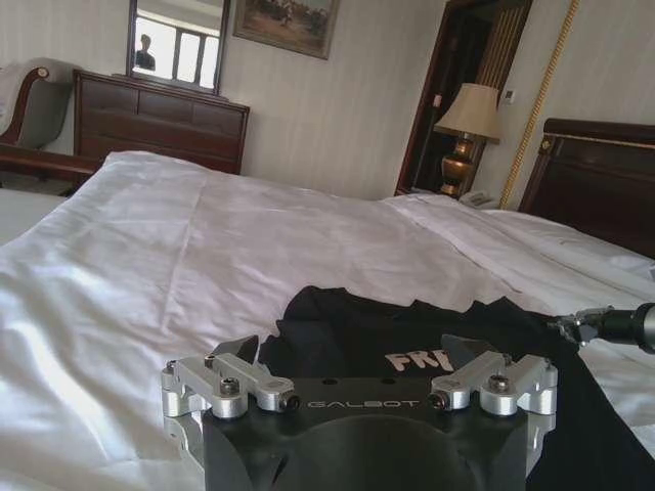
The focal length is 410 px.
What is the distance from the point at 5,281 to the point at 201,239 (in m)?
0.356

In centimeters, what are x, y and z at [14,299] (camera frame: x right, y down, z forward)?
(-41.4, 6.3, 52.6)

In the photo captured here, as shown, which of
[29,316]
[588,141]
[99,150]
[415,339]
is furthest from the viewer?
[99,150]

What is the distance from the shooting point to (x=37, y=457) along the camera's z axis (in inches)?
13.04

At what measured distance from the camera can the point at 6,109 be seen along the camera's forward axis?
241.2 cm

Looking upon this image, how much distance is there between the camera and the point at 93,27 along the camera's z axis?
2.965m

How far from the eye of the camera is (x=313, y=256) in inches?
36.84

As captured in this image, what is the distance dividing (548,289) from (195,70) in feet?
10.353

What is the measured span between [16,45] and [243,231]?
123.85 inches

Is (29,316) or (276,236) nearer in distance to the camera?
(29,316)

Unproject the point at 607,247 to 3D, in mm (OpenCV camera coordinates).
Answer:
(1144, -18, 1651)

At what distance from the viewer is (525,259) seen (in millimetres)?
1151

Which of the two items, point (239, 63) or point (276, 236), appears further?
point (239, 63)

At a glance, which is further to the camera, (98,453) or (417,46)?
(417,46)

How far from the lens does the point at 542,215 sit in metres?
2.231

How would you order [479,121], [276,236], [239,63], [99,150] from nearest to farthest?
[276,236], [479,121], [99,150], [239,63]

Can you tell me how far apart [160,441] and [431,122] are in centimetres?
381.0

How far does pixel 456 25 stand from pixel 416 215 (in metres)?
2.673

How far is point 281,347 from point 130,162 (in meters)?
1.173

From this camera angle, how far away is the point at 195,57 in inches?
125.55

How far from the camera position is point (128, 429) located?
0.372 metres

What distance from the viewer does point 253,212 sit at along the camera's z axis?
1.165 meters

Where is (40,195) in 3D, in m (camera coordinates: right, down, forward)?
(-1.044, -0.201, 1.443)
